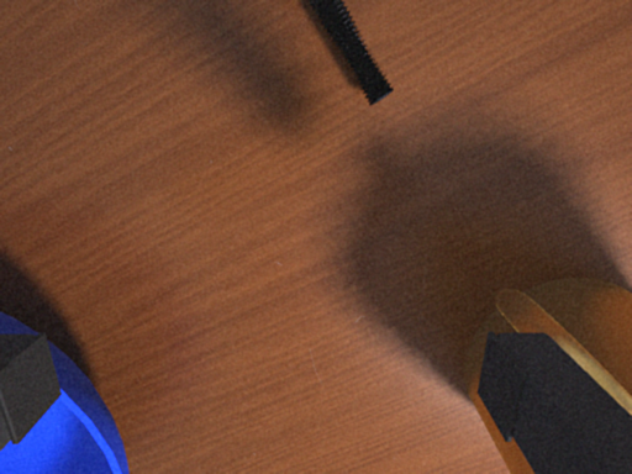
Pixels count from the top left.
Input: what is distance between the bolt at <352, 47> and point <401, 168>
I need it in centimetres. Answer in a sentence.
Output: A straight line from the bolt at <352, 47> to point <401, 168> would be 4.9 centimetres long.
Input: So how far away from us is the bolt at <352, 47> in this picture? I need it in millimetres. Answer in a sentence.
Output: From the lens, the bolt at <352, 47> is about 121 millimetres away.
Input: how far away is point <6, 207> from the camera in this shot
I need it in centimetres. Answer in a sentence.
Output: Looking through the camera, point <6, 207> is about 15.0 centimetres away.
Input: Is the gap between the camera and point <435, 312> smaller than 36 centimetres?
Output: yes
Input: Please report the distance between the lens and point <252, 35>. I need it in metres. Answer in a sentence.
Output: The distance from the camera to point <252, 35> is 0.130 metres.
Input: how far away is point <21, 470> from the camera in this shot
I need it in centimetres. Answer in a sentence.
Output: From the viewpoint of this photo, point <21, 470> is 19.5 centimetres away.
